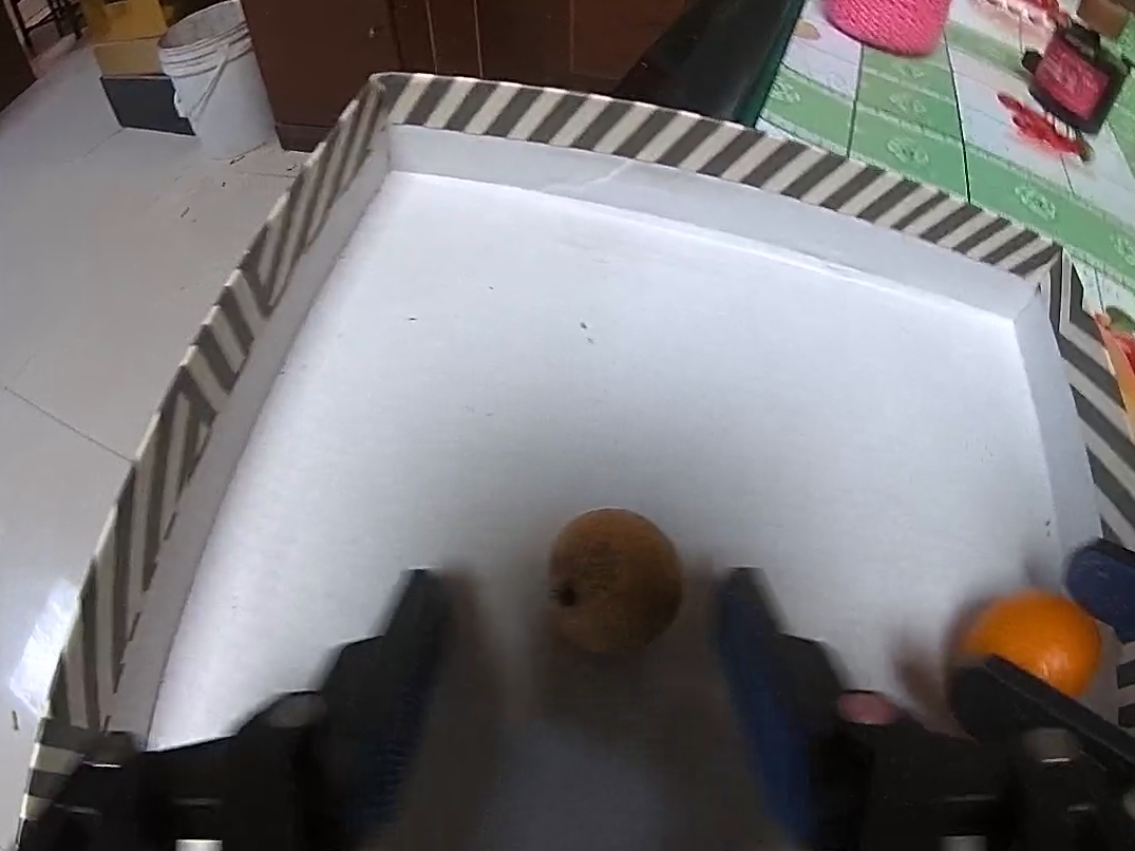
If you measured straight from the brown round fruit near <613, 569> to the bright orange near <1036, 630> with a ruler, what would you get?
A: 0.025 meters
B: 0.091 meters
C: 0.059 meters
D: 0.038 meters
B
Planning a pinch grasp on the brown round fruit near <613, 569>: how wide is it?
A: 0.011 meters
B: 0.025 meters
B
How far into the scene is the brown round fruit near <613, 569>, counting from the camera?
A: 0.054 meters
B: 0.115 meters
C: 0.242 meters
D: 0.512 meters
B
